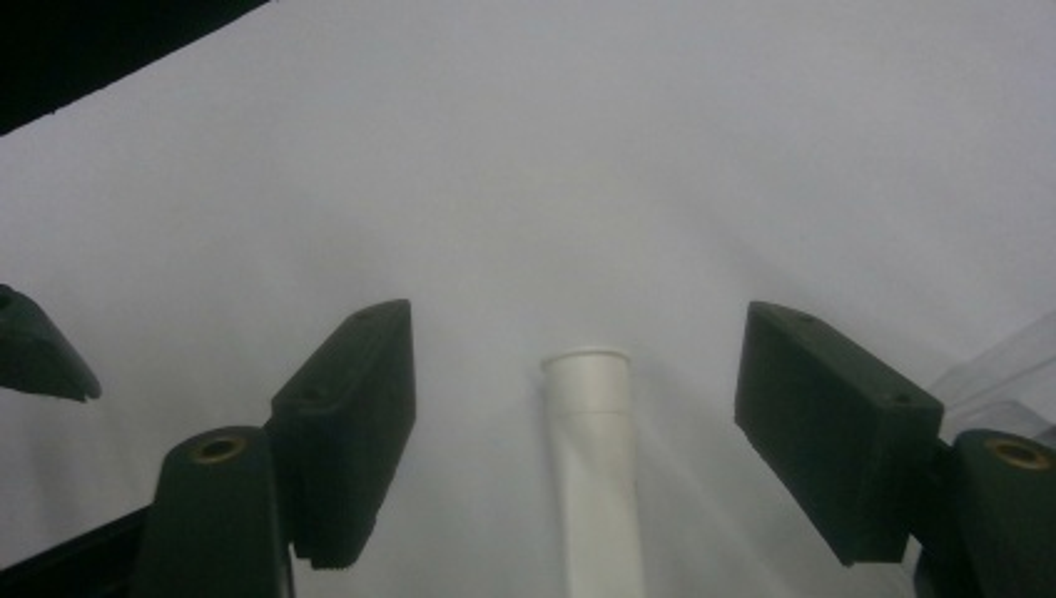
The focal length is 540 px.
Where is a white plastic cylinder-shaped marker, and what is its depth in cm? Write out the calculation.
Pixel: (589, 372)
Edges: (556, 477), (633, 471)
Apparent span = sqrt((633 - 556)**2 + (477 - 471)**2) = 77 px
True span ~ 2.0 cm
Distance = focal length * true span / apparent span = 540 * 2.0 / 77 = 14.0 cm
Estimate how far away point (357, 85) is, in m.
0.24
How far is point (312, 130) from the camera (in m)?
0.24
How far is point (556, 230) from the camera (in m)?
0.20
